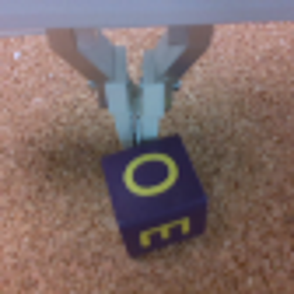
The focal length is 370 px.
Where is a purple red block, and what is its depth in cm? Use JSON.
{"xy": [152, 194], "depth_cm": 14.0}
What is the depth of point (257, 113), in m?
0.20
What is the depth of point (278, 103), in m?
0.20
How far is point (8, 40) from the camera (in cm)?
25.5
